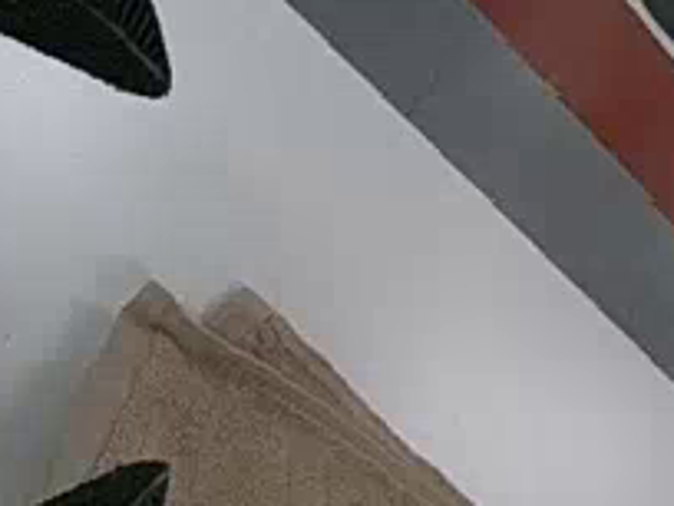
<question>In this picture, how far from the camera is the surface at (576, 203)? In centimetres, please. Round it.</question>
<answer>192 cm</answer>
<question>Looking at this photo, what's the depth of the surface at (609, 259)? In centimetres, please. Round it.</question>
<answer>192 cm</answer>
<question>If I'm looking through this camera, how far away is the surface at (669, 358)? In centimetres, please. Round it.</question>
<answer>188 cm</answer>
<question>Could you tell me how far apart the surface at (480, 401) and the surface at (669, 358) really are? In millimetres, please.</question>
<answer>1755 mm</answer>
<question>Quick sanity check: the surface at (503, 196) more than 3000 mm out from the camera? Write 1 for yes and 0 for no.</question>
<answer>0</answer>
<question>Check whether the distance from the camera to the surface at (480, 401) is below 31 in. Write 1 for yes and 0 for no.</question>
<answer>1</answer>
